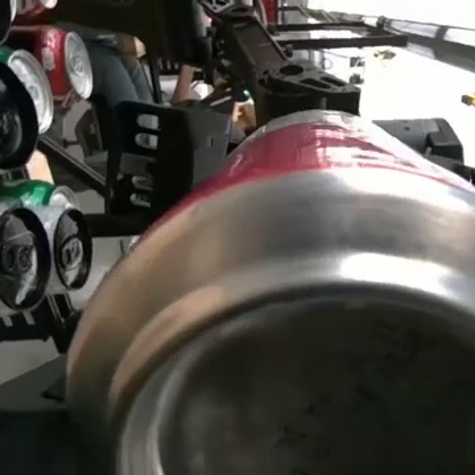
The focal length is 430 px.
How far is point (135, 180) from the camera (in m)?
0.210
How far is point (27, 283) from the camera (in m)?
0.217
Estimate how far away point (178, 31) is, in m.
0.487
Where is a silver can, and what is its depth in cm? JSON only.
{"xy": [63, 219], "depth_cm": 25.9}
